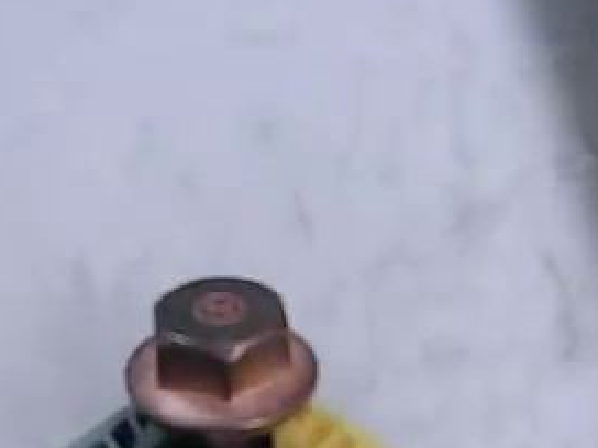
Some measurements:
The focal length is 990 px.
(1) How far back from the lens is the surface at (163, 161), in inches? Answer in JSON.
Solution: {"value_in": 11.3}
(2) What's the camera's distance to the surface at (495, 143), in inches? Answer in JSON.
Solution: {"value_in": 11.4}
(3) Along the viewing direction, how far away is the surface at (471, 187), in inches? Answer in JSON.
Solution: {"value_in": 11.4}
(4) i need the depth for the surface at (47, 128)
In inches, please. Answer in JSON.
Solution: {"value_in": 11.3}
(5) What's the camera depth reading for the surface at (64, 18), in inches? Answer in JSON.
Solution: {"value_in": 11.5}
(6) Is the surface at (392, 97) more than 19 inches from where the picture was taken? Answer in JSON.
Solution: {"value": false}
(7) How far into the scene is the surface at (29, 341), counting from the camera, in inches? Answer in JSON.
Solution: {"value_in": 11.0}
